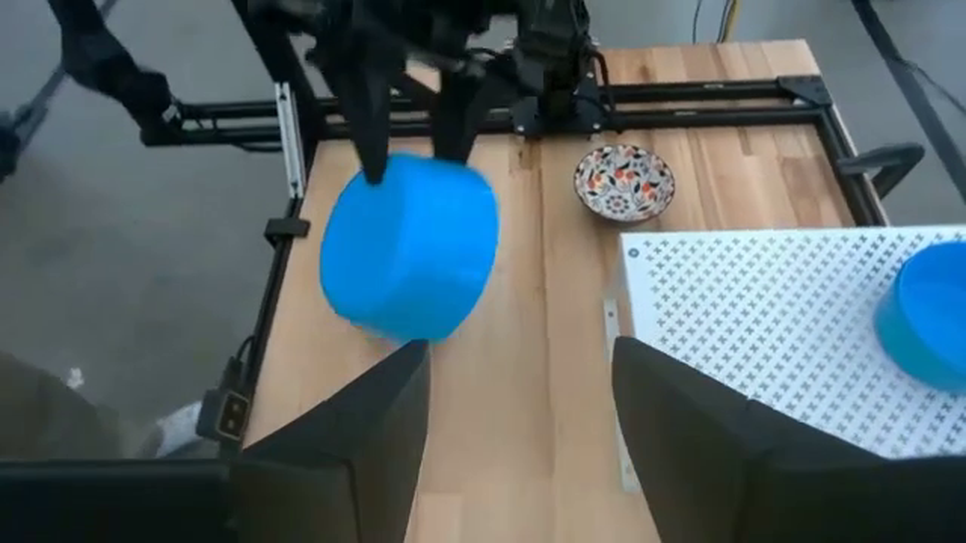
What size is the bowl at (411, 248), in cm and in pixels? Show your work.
Real size ≈ 9.6 cm
Edges: (390, 337), (428, 159)
Apparent size = √((428 - 390)² + (337 - 159)²) = 182 px
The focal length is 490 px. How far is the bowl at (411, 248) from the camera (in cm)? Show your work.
Depth = focal length · real size / apparent size = 490 · 9.6 / 182 = 25.8 cm
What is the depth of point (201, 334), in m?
1.579
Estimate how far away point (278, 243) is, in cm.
66.0
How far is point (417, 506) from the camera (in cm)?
48.8
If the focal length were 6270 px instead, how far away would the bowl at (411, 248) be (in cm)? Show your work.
Depth = focal length · real size / apparent size = 6270 · 9.6 / 182 = 330.7 cm
